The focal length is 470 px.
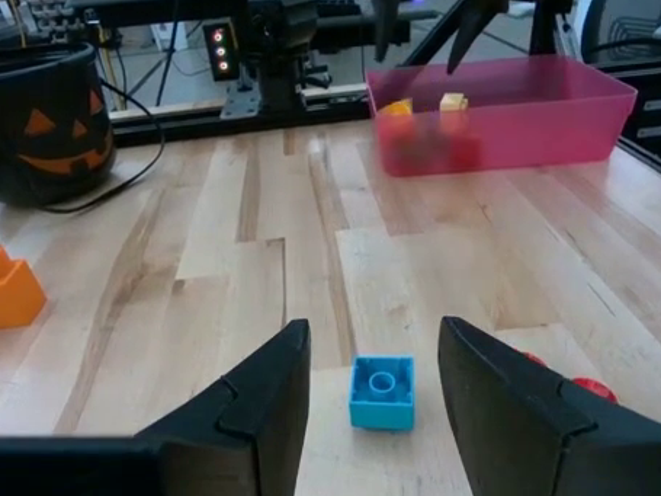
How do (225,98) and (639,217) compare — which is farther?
(225,98)

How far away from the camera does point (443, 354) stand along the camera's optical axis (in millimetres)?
101

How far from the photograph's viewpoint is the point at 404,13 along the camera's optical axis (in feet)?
3.366

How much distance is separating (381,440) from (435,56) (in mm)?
530

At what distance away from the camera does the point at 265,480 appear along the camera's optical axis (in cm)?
6.4

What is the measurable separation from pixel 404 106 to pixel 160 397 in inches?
15.24

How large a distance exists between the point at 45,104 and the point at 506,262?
435mm

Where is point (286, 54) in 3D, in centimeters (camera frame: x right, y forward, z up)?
(-5.5, 60.4, 24.7)

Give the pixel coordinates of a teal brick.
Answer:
[382,392]

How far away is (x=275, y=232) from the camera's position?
0.417 meters

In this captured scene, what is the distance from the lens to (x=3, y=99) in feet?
1.384

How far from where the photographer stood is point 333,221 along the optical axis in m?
0.423

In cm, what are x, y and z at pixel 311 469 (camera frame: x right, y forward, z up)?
(-0.9, 22.7, -10.7)

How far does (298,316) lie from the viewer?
32.1 cm

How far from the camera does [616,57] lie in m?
0.752

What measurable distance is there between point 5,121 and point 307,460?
41.3 centimetres

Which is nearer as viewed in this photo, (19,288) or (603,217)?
(19,288)
